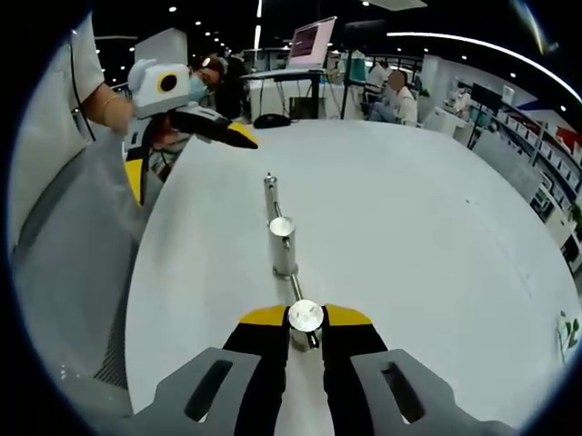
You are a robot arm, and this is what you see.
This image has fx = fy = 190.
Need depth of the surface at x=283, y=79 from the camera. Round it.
Approximately 24 inches
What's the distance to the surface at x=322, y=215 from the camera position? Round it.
Approximately 10 inches
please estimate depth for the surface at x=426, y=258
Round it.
Approximately 8 inches
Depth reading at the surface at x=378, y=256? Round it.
Approximately 8 inches
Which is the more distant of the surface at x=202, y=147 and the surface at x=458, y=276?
The surface at x=202, y=147
